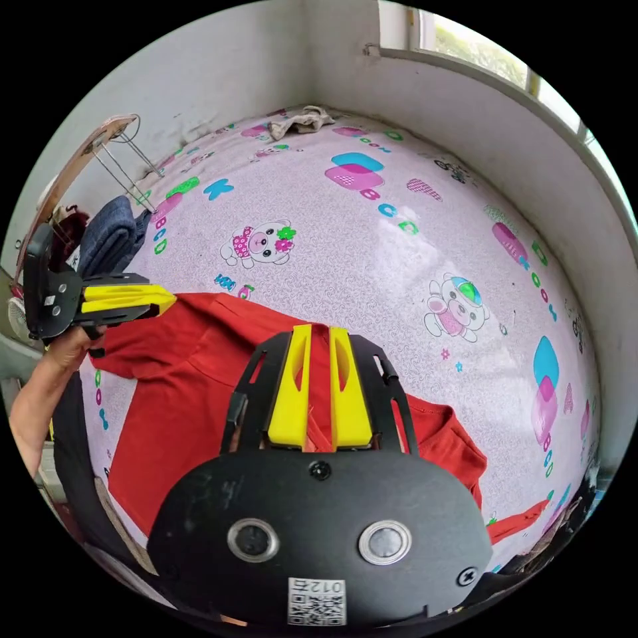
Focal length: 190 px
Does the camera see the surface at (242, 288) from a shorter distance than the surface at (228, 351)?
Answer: no
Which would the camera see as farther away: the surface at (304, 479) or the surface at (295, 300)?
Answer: surface at (295, 300)
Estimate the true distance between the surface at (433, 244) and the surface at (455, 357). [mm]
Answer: 283
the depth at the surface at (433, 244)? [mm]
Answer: 395
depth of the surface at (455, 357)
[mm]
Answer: 310
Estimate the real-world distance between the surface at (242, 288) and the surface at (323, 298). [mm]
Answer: 171
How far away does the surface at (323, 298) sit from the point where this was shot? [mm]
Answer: 356
